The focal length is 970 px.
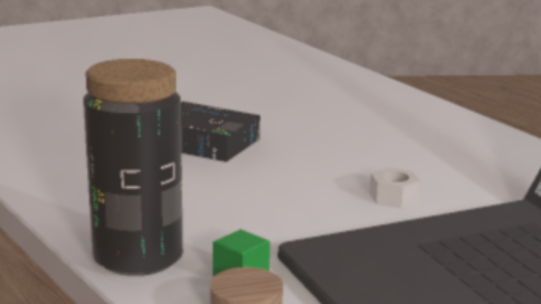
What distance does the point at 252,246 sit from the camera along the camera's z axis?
694mm

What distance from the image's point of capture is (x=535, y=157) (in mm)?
955

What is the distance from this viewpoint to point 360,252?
0.726 metres

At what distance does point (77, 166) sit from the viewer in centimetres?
90.5

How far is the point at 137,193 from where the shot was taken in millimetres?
682

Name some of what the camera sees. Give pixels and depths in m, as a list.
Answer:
- jar [134, 166]: 0.674 m
- nut [394, 187]: 0.828 m
- box [217, 131]: 0.922 m

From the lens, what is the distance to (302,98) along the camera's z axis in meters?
1.111

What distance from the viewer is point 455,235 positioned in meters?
0.756

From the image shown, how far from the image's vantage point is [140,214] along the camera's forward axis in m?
0.688
